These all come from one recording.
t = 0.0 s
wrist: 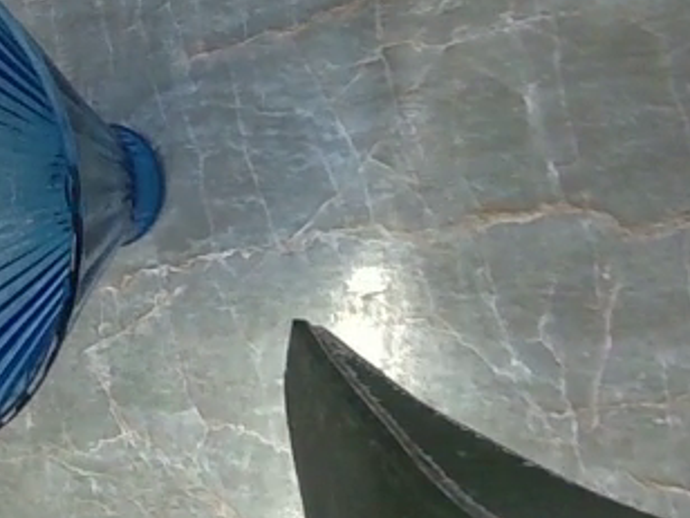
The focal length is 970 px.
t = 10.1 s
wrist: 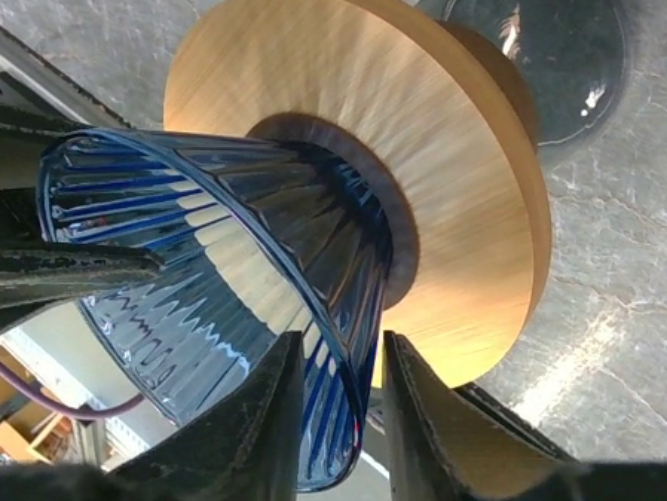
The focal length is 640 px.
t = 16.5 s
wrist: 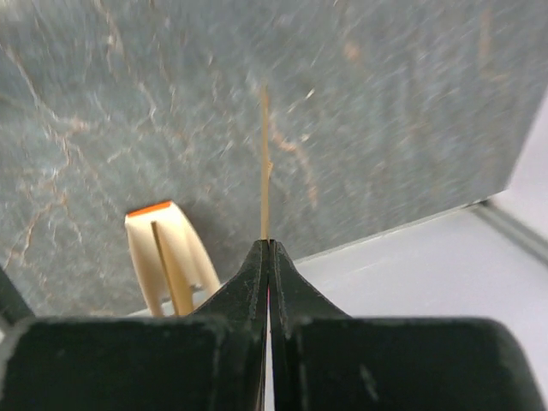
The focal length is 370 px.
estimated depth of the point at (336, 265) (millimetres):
564
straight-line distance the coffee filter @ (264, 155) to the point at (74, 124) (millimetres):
179
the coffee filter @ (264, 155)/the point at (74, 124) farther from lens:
coffee filter @ (264, 155)
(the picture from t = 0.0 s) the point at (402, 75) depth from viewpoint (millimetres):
214
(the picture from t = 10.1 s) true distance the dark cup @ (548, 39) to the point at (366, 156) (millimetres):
147
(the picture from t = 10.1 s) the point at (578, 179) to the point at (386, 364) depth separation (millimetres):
141
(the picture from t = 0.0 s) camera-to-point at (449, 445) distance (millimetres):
102
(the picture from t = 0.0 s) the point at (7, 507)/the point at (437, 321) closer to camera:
point at (437, 321)
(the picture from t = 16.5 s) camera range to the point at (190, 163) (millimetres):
364
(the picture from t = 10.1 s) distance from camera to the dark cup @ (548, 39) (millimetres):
256
